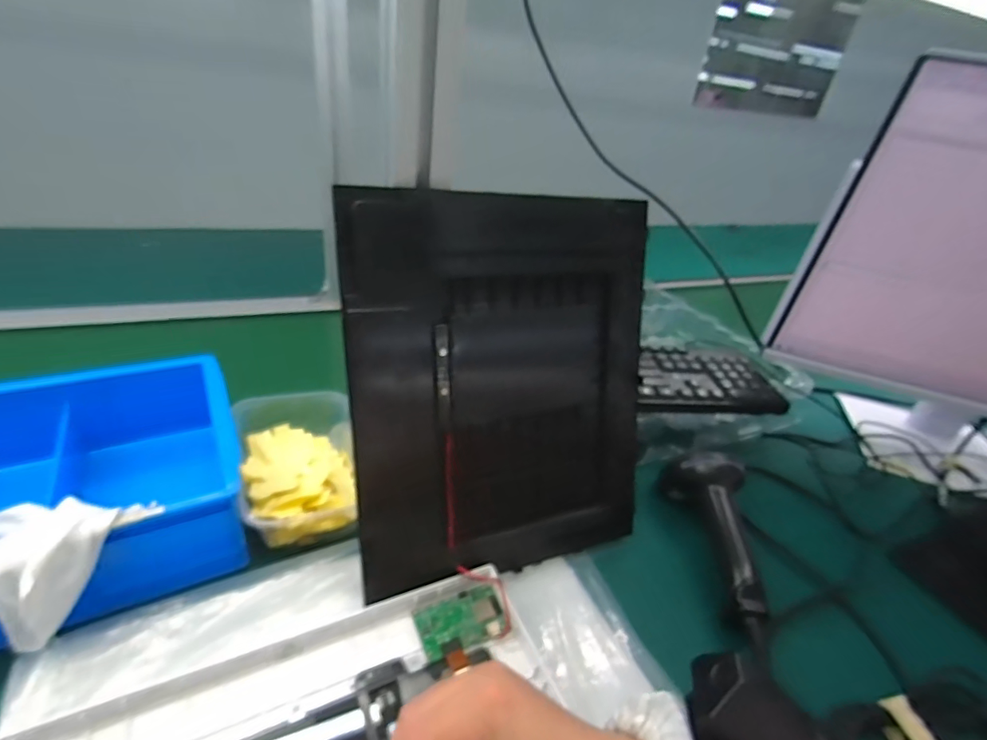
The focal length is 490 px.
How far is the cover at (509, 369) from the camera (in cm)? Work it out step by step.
Edges: (373, 187), (373, 604)
Actual size ~ 31.5 cm
Apparent size = 604 - 187 = 417 px
Distance from the camera = focal length * actual size / apparent size = 490 * 31.5 / 417 = 37.0 cm
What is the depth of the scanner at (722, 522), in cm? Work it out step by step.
Edges: (669, 462), (766, 619)
Actual size ~ 16.4 cm
Apparent size = sqrt((766 - 669)**2 + (619 - 462)**2) = 185 px
Distance from the camera = focal length * actual size / apparent size = 490 * 16.4 / 185 = 43.4 cm
